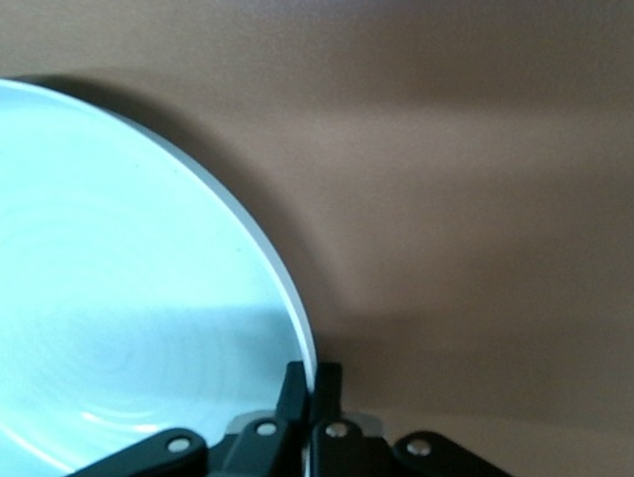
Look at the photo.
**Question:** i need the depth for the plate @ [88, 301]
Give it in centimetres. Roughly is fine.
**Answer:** 18 centimetres.

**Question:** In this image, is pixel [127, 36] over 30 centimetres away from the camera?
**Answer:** No.

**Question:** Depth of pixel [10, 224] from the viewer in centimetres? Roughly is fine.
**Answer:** 17 centimetres.

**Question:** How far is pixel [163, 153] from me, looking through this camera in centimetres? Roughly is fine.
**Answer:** 14 centimetres.

